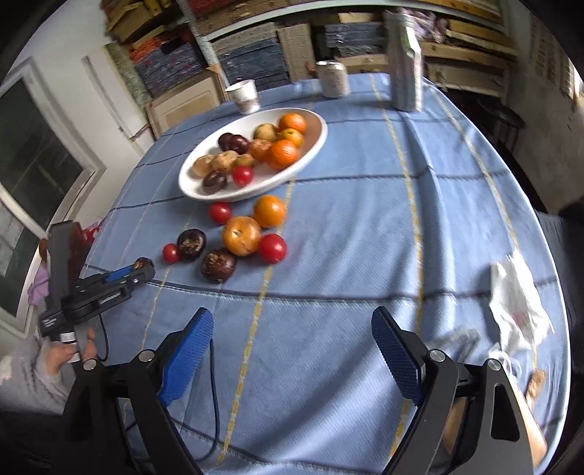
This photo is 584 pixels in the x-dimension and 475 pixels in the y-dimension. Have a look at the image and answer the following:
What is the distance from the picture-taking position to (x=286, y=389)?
6.68 inches

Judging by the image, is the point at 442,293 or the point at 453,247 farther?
the point at 453,247

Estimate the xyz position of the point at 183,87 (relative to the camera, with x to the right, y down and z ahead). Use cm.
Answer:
(-72.1, -104.8, 105.3)

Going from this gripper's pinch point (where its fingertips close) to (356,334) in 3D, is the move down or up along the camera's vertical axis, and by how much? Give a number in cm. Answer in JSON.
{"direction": "down", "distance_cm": 3.8}

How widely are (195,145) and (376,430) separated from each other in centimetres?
62.2

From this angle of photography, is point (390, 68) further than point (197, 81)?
No

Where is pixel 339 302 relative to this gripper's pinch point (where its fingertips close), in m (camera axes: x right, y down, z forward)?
(0.041, 0.013, 0.072)

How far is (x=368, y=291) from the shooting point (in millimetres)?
199

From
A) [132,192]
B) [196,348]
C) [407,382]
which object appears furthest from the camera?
[132,192]

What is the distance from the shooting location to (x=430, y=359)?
6.6 centimetres

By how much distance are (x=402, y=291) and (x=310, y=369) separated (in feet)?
0.355

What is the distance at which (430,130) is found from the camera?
29.7cm

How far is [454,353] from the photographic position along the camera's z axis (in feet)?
0.468

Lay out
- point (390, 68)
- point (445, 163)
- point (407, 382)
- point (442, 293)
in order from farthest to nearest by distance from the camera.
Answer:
point (390, 68) → point (445, 163) → point (442, 293) → point (407, 382)

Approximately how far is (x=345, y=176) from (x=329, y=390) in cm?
25.1

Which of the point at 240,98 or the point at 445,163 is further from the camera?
the point at 240,98

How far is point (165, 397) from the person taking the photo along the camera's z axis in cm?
5.8

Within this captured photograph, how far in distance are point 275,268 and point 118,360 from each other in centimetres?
27.8

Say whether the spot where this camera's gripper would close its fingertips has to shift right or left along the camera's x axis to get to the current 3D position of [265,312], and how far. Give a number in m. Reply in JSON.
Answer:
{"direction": "left", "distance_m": 0.029}

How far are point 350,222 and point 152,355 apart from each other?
0.224 metres

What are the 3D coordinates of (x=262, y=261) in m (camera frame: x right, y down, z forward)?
(-0.034, 0.013, 0.248)

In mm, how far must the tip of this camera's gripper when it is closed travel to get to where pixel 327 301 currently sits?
83

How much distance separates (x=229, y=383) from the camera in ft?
0.601

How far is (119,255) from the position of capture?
13.51 inches

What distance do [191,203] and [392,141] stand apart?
345 millimetres

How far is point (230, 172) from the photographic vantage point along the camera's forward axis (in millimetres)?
330

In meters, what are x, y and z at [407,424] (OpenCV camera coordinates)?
(0.091, 0.139, 0.121)
